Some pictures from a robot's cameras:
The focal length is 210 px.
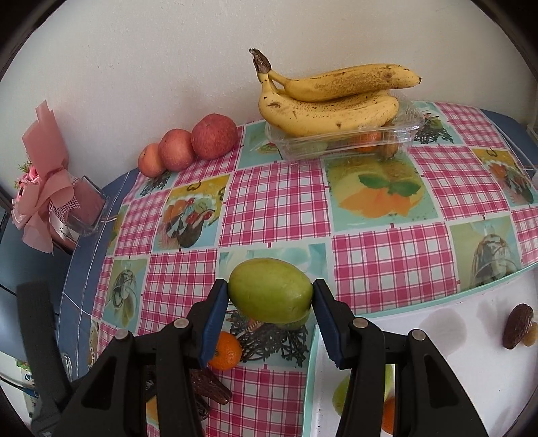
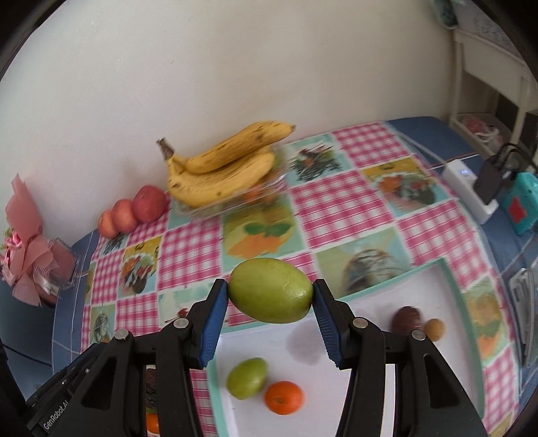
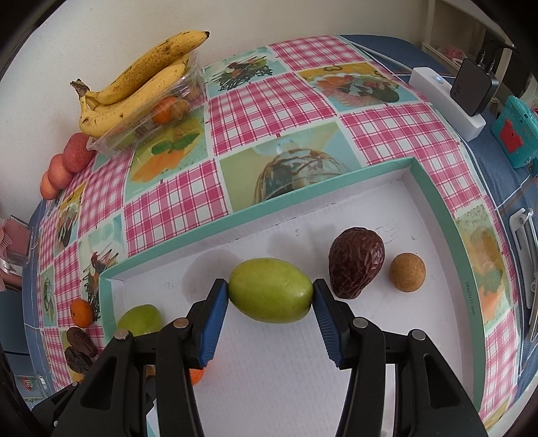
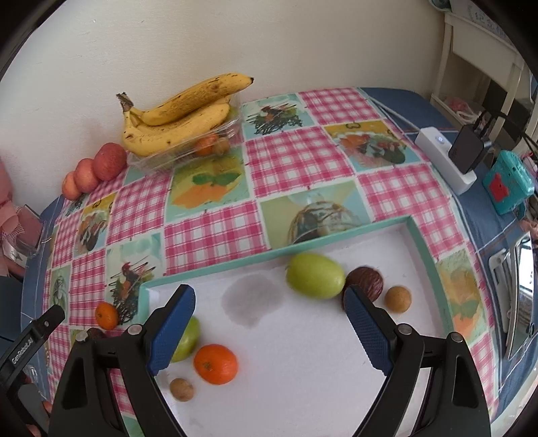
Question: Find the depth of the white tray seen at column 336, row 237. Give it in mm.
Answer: Approximately 179 millimetres.

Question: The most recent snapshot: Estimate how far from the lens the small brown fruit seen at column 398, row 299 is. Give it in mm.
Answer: Approximately 147 millimetres.

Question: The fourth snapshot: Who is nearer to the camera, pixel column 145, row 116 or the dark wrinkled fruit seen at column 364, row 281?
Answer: The dark wrinkled fruit seen at column 364, row 281.

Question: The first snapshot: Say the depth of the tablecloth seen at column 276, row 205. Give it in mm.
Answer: Approximately 227 millimetres.

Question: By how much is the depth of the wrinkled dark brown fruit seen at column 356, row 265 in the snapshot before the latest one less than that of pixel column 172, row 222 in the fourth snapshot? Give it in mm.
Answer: 134 millimetres.

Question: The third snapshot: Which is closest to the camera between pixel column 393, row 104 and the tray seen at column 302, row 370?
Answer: The tray seen at column 302, row 370.

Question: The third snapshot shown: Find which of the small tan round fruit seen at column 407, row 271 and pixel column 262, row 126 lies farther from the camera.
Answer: Pixel column 262, row 126.

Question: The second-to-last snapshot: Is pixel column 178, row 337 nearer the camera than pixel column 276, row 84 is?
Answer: Yep.

